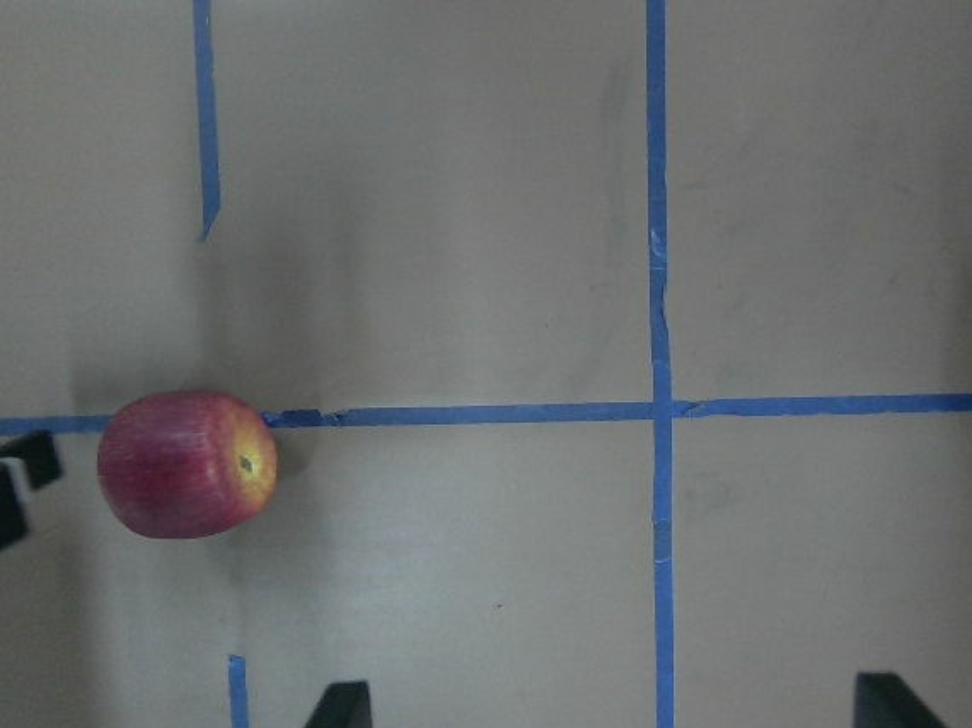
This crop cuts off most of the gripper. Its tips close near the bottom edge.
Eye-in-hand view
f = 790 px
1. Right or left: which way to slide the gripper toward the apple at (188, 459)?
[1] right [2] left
2
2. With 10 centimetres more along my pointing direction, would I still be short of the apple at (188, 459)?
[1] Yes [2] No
1
